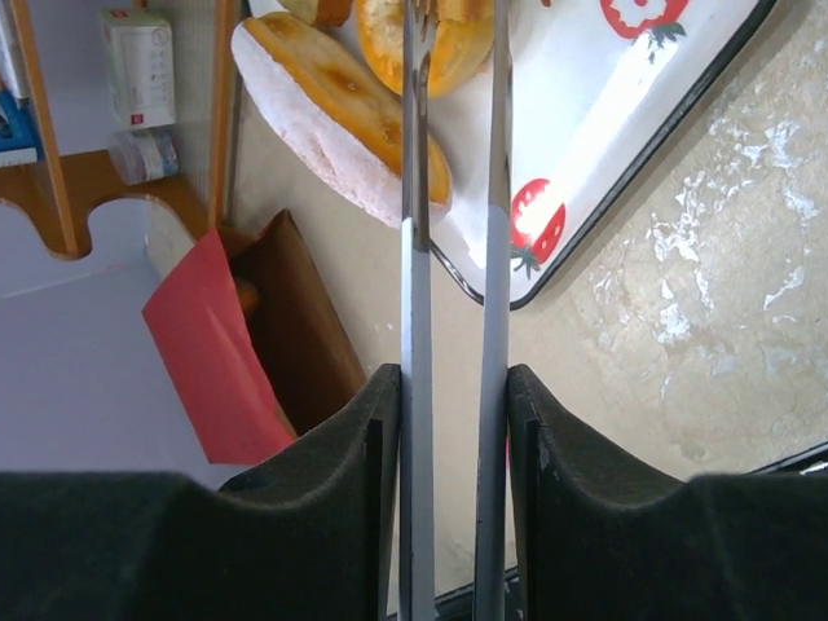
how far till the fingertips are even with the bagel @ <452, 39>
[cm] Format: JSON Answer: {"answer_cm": 20.4}
